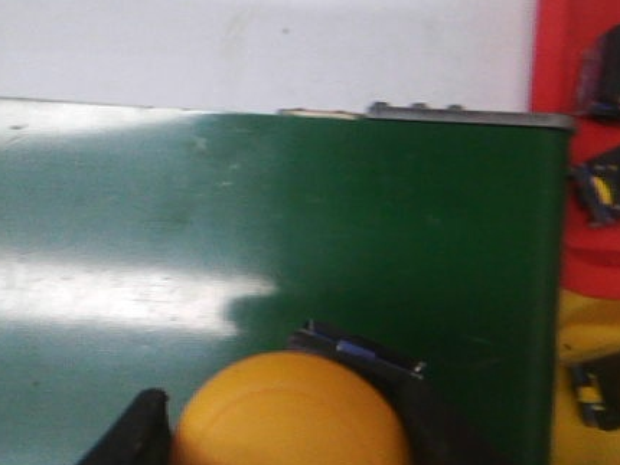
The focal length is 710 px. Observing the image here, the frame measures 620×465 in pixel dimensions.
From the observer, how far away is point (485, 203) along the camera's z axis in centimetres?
26.7

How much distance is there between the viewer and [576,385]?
303 mm

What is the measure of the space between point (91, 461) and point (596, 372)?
25.4cm

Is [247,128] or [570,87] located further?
[570,87]

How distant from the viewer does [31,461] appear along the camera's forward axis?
249mm

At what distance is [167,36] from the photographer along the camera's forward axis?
1.120ft

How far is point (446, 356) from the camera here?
260mm

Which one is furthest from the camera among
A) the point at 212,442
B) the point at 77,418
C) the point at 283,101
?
the point at 283,101

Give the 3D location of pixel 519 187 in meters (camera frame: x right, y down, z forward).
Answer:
(0.077, -0.016, 0.268)

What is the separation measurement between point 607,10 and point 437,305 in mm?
182

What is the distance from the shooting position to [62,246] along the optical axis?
257 millimetres

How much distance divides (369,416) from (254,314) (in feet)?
0.536

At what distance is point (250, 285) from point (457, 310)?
7.7cm

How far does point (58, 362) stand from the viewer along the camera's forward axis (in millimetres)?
253

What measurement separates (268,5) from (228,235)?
139mm

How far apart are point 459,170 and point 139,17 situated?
0.576 feet

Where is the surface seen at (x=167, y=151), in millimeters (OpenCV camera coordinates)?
(-53, -30, 262)

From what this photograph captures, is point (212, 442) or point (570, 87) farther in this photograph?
point (570, 87)

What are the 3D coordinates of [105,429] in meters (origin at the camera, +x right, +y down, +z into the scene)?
(-0.073, 0.071, 0.251)

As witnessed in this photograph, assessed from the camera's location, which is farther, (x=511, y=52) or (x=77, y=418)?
(x=511, y=52)

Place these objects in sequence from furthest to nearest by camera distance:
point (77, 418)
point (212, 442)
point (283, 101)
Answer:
point (283, 101)
point (77, 418)
point (212, 442)

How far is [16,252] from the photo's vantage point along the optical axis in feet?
0.841

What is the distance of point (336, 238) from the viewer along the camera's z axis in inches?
10.36
